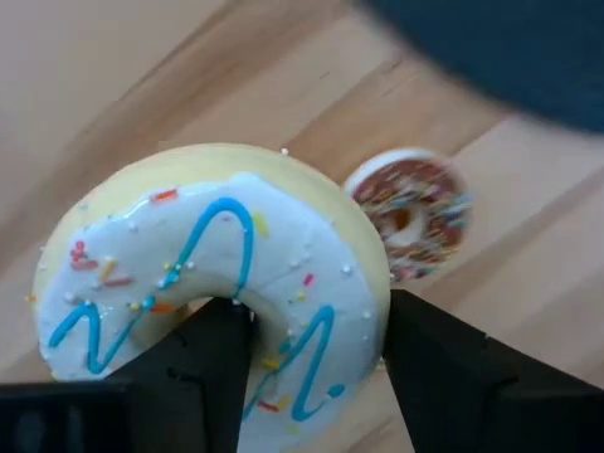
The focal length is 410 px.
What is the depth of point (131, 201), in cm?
7.3
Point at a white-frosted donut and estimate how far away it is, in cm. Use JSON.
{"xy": [217, 220], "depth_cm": 7.4}
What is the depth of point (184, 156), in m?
0.079
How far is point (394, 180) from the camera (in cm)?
13.0
